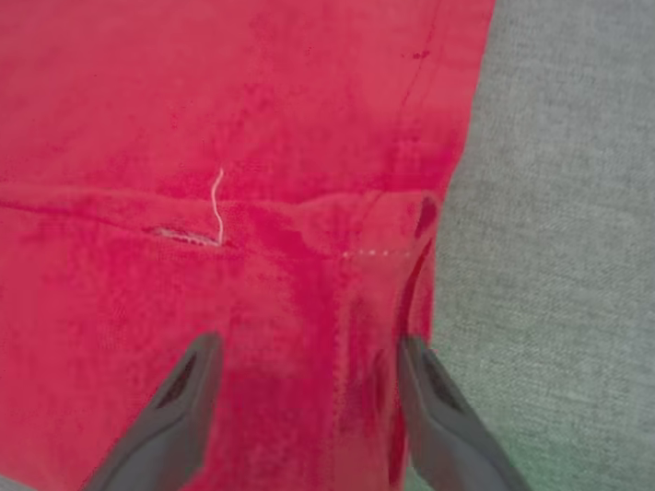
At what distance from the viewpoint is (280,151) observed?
0.443 feet

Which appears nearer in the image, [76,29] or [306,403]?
[306,403]

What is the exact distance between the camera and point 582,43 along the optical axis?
15.1cm

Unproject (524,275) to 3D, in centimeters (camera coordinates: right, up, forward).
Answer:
(5.2, -0.8, 12.4)

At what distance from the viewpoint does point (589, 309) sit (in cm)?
12.1

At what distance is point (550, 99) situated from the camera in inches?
5.63

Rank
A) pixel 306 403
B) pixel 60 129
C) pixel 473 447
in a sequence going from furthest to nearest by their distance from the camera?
1. pixel 60 129
2. pixel 306 403
3. pixel 473 447

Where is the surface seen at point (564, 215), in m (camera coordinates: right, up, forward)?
(0.065, 0.008, 0.130)

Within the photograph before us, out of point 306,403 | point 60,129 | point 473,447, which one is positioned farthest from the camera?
point 60,129

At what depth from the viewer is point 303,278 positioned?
0.394 feet

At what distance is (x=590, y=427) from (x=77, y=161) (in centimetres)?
16.2

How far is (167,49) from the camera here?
153 millimetres

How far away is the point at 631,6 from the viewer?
15.6 cm

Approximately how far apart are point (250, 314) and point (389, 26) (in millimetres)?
98

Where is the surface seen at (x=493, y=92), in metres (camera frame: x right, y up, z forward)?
(0.050, 0.047, 0.145)

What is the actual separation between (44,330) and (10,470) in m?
0.039

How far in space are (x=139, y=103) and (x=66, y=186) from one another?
0.035m

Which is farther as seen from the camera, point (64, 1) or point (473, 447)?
point (64, 1)

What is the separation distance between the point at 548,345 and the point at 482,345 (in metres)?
0.016

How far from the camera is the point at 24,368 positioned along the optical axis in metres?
0.122

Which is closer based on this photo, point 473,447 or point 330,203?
point 473,447

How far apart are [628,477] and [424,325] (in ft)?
0.193

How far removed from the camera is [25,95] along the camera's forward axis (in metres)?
0.151
